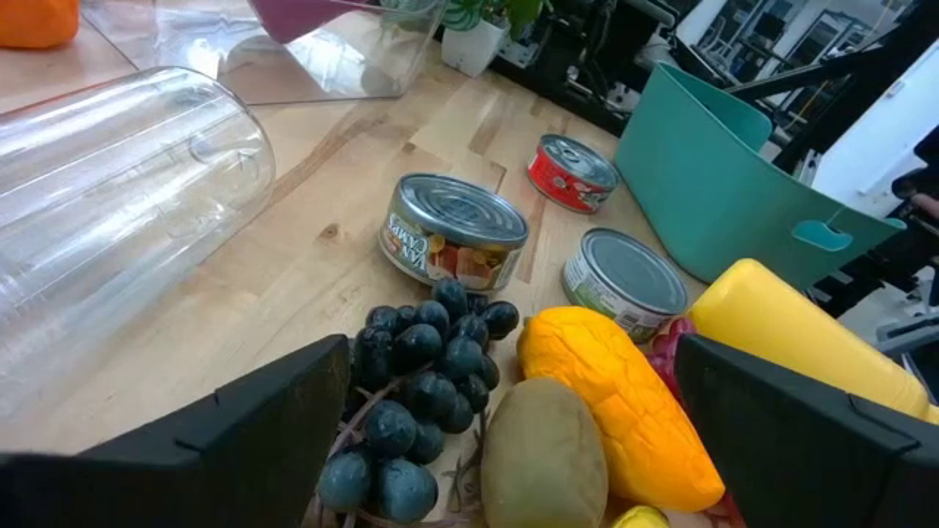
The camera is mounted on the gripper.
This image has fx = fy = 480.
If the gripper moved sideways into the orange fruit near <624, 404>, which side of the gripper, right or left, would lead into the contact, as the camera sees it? right
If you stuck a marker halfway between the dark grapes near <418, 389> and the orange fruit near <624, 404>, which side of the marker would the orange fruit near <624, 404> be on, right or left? right
